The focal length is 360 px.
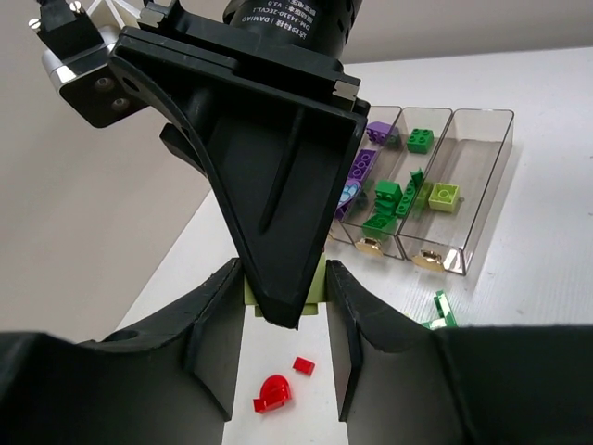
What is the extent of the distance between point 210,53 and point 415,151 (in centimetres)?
49.5

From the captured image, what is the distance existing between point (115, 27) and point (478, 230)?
447mm

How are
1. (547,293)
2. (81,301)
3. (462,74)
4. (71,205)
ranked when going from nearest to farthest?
(547,293), (71,205), (81,301), (462,74)

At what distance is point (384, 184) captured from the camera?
531 mm

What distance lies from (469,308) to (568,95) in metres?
0.364

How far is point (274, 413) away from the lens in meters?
0.446

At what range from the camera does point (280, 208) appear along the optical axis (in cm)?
13.8

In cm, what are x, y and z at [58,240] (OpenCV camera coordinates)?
(-35.9, 1.9, 53.6)

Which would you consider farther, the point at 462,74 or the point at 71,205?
the point at 462,74

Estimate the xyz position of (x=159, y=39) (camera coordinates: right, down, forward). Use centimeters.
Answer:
(-5.4, -7.2, 13.8)

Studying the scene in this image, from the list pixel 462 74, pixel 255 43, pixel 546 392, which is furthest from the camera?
pixel 462 74

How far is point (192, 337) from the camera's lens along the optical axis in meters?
0.077

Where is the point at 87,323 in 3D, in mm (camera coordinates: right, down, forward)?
(-353, 159, 599)

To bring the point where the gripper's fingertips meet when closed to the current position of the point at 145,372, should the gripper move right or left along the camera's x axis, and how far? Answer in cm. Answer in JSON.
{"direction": "left", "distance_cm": 1.7}

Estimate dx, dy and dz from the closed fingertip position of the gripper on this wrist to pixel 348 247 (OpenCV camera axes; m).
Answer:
(0.079, 0.013, 0.390)

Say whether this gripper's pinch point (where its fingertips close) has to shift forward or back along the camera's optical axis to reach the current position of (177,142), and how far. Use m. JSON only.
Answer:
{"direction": "forward", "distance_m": 0.044}

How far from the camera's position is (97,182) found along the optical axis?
564mm

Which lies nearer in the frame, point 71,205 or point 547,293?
point 547,293

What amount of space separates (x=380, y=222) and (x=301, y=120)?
1.302 ft

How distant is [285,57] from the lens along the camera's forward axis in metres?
0.139

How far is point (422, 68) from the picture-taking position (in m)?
0.695

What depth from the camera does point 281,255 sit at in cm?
13.5

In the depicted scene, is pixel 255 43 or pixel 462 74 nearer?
pixel 255 43

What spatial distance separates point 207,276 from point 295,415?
28.2 centimetres

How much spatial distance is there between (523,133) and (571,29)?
0.748 feet

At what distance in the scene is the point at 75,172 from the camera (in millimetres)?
535

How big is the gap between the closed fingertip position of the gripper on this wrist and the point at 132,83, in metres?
0.101
